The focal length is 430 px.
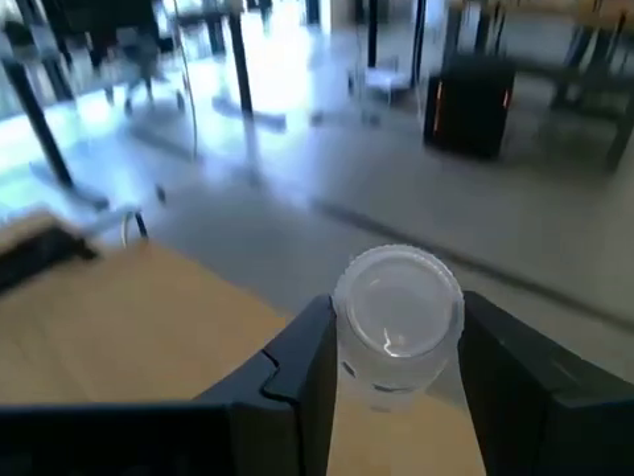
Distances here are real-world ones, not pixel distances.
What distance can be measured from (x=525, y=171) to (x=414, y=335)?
262.7 centimetres

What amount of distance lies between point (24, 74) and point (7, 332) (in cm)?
227.9

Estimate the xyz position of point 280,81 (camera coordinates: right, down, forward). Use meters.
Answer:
(-0.300, -1.342, 3.712)

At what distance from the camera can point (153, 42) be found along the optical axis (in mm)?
2307

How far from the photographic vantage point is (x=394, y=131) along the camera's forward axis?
2905 millimetres

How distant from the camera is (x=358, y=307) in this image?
10.3 cm

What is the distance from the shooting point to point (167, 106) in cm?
336.1

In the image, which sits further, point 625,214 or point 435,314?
point 625,214

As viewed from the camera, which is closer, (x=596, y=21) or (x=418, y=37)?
(x=596, y=21)

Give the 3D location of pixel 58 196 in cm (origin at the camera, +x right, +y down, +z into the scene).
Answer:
(-134.5, -21.8, 236.7)

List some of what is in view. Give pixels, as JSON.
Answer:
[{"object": "small clear bottle", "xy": [391, 323]}]

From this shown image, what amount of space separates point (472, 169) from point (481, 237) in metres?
0.67

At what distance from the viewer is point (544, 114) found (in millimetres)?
2847

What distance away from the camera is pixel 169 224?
7.021 feet

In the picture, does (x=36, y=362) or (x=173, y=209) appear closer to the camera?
(x=36, y=362)

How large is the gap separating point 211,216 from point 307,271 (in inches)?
25.87

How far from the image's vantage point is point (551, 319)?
150.7 centimetres

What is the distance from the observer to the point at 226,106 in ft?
10.96
